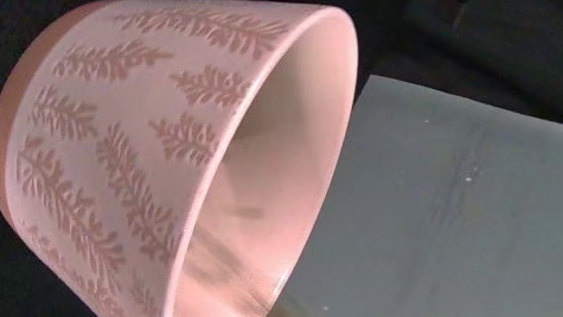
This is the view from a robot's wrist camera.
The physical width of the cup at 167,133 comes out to 0.094 m.
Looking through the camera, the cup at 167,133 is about 0.106 m away.
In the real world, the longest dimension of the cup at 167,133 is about 0.135 m.
